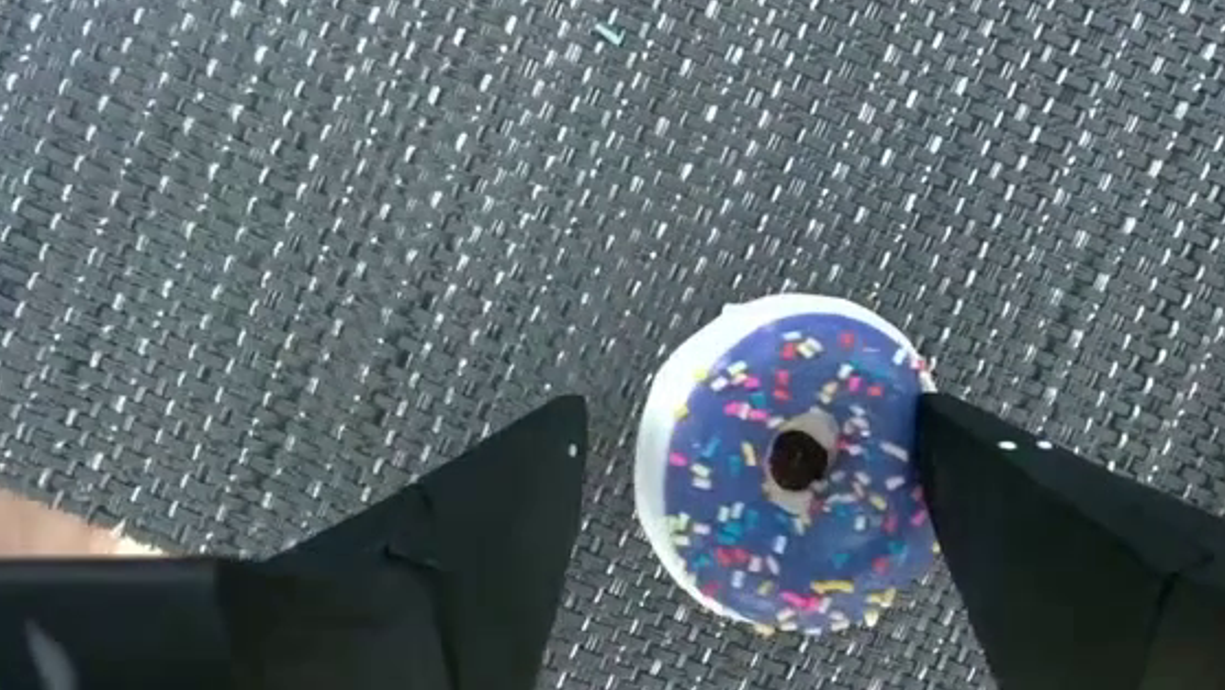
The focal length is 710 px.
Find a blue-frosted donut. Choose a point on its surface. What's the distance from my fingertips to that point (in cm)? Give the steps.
Where the fingertips would meet: at (758, 431), depth ≈ 11.0 cm
Blue-frosted donut: at (798, 554), depth ≈ 9.9 cm
Forward = object depth − fingertip depth = 9.9 − 11.0 = -1.1 cm
Right of the fingertips ≈ 0.5 cm
Down from the fingertips ≈ 1.5 cm
Total distance = √(forward² + right² + down²) = √((-1.1)² + 0.5² + 1.5²) = 1.9 cm
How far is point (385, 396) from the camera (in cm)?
11.6
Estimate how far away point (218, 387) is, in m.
0.12
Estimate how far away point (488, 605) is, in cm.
6.9
